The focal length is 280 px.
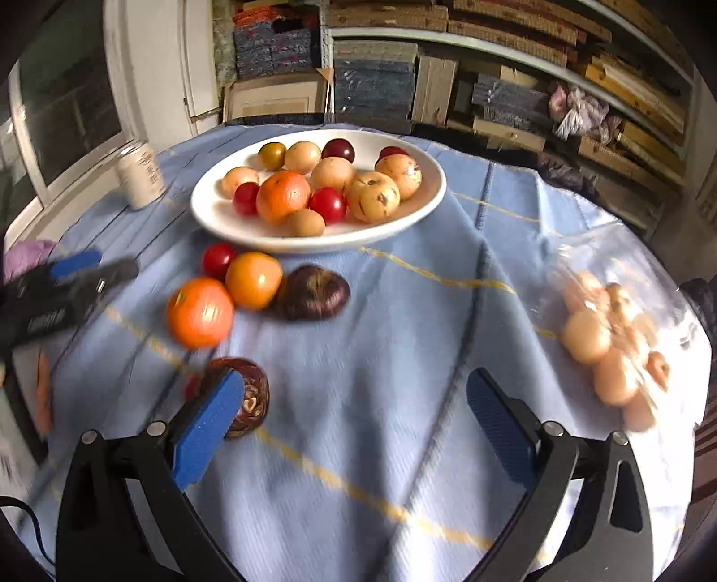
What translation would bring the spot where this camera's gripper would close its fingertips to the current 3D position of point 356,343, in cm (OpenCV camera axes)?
(0.0, -0.6, 3.6)

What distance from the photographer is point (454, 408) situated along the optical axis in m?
0.137

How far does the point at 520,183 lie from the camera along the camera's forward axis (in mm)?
322

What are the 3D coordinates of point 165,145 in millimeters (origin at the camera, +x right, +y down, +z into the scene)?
(-970, -758, 1008)

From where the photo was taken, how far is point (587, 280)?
161 mm

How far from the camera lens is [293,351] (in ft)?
0.530

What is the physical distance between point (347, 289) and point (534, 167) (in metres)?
1.294

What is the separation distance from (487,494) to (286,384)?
0.418 ft

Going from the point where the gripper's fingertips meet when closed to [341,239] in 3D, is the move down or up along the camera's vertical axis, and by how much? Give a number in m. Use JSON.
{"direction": "up", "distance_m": 0.071}

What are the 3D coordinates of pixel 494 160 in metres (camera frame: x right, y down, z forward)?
(0.651, -0.621, 1.050)

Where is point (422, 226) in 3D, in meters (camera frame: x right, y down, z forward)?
(0.061, -0.060, 0.237)

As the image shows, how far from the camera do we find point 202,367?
0.151m

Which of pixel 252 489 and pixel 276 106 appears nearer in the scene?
pixel 252 489

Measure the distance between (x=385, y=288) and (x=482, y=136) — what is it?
1210mm

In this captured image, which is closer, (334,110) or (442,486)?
(442,486)

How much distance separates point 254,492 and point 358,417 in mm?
70

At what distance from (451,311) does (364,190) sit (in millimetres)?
112

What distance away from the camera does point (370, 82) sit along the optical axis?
100.5 cm

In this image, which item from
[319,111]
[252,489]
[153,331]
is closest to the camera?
[252,489]

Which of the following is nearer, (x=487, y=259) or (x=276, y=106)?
(x=487, y=259)

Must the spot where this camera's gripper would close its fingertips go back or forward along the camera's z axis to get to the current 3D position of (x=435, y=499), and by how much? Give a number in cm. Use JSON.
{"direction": "back", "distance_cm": 2.5}

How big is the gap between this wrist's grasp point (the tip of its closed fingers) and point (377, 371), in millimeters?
28

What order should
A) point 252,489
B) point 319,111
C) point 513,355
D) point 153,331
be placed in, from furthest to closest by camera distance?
1. point 319,111
2. point 153,331
3. point 513,355
4. point 252,489

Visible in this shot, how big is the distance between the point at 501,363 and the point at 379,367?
7.4cm

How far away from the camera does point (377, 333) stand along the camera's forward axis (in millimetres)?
170

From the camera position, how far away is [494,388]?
0.282ft

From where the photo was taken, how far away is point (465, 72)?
34.18 inches
